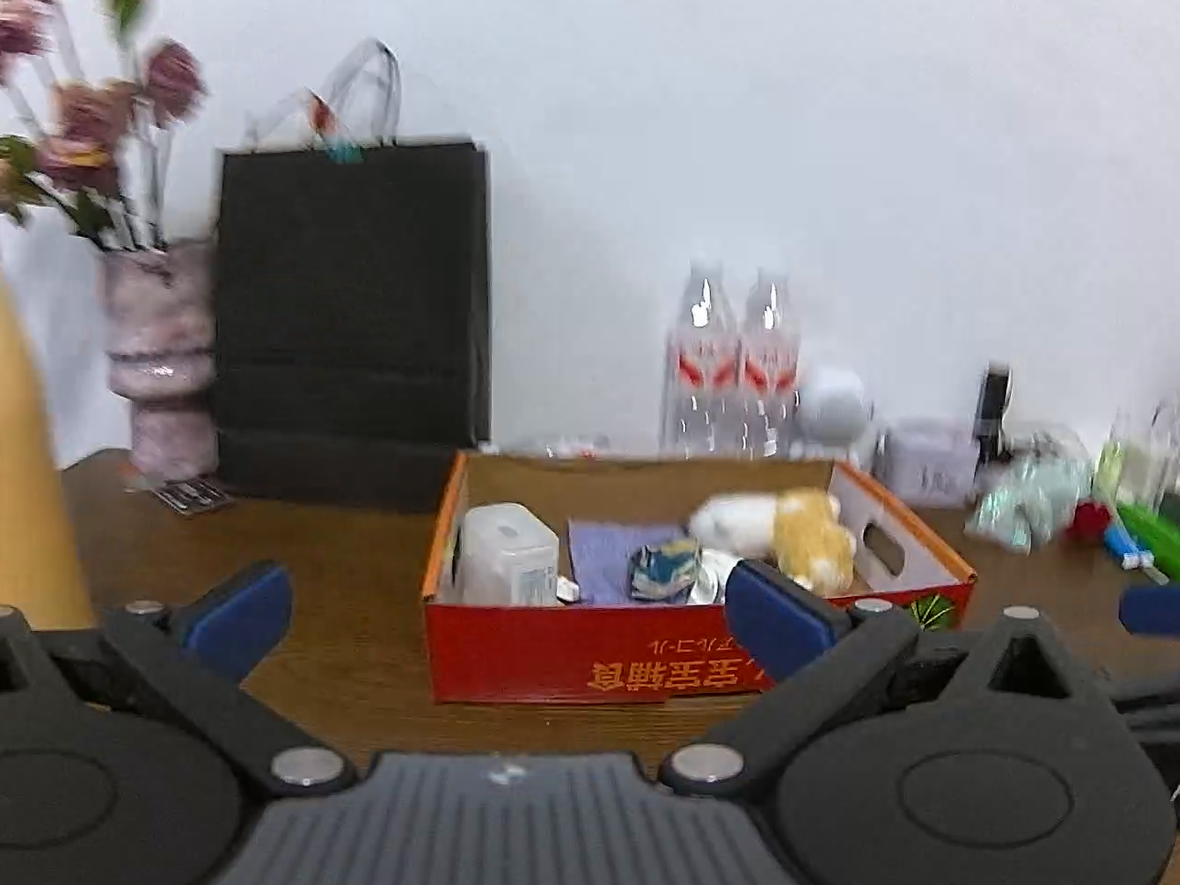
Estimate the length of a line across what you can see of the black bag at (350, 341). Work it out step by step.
Physical span ≈ 31.0 cm
Edges: (350, 151), (350, 503)
Apparent span = 503 - 151 = 352 px
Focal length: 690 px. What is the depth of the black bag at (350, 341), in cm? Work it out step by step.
Distance = focal length · physical span / apparent span = 690 · 31.0 / 352 = 60.8 cm
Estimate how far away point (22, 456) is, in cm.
29.4
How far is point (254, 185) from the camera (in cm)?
55.9
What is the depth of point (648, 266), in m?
0.652
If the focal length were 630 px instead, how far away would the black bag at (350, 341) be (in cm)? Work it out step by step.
Distance = focal length · physical span / apparent span = 630 · 31.0 / 352 = 55.5 cm
